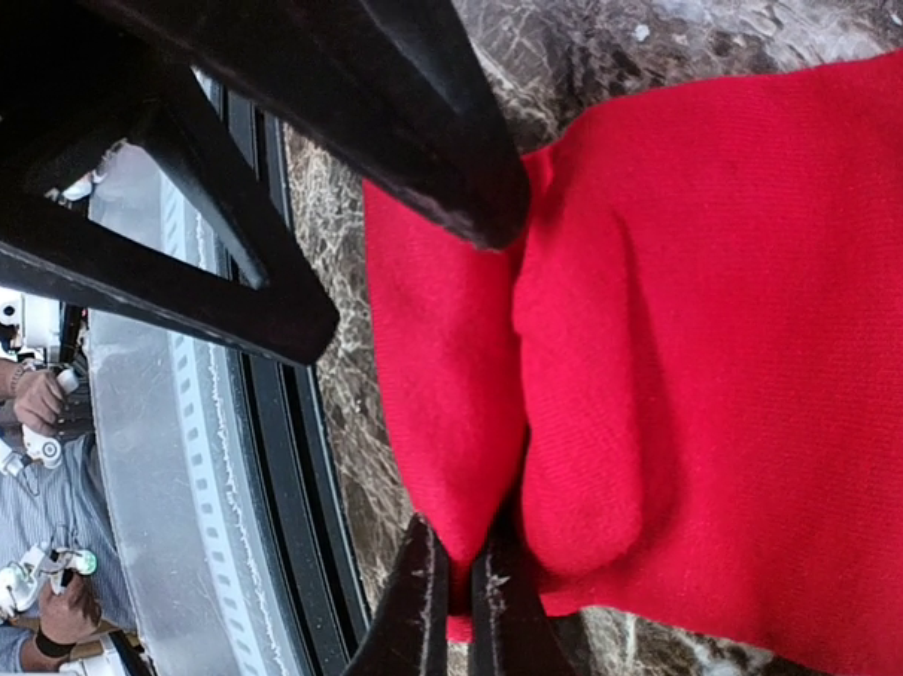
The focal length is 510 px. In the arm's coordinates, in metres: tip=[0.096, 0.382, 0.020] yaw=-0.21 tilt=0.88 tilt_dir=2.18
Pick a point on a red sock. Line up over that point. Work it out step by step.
Red sock: pixel (710, 328)
Going straight down, the gripper lands at: (489, 527)
Error right in the picture: about 0.037 m
Error up in the picture: about 0.034 m
Picture right, in the arm's axes = (cos(yaw), sin(yaw)) = (cos(-0.21), sin(-0.21)) = (0.978, -0.208)
Picture up, in the arm's axes = (-sin(yaw), cos(yaw)) = (0.208, 0.978)
Move = error right * picture right + error up * picture up = 0.037 * (0.978, -0.208) + 0.034 * (0.208, 0.978) = (0.043, 0.026) m
Goal = tip + move = (0.096, 0.382) + (0.043, 0.026) = (0.139, 0.408) m
Length of the move = sqrt(0.043^2 + 0.026^2) = 0.050 m
Lined up before moving (within 0.02 m)? 0.050 >= 0.02, so no
